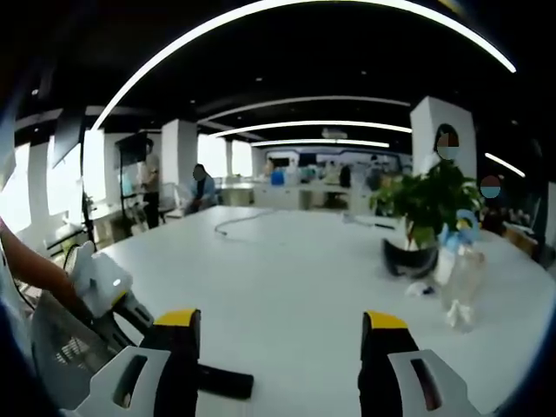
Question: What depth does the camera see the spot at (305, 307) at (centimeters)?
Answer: 33.4 cm

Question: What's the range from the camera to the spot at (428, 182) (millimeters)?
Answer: 355 mm

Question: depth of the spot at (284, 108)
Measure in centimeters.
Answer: 349.8 cm

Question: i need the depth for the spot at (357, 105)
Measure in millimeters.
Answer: 2982 mm

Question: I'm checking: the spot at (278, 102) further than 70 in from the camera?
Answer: yes

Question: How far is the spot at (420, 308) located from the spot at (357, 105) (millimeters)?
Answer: 4020 mm

